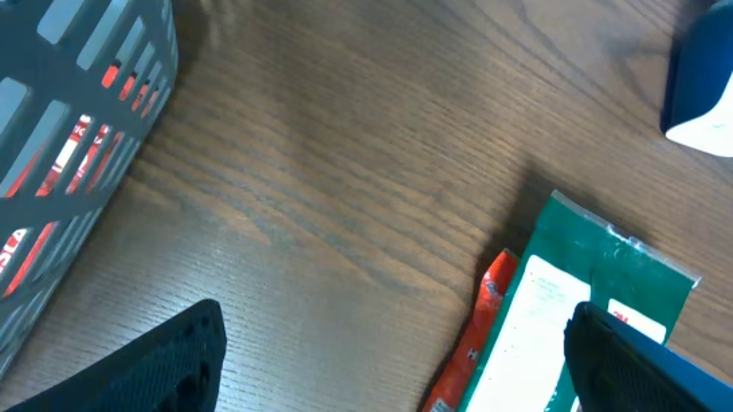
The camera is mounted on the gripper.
Robot, how far up or down in your own frame do you need to shift to line up with the red snack bag near [447, 392]? -> Move 183 millimetres down.
Tell me how much farther the gripper must advance to line up with the red snack bag near [447, 392]. -> It's 121 millimetres.
Does the end effector have to travel left to line up with the red snack bag near [447, 392]? Return a boolean. -> false
Check the distance from my fingertips to the package near [584, 263]. -> Close to 236 millimetres.
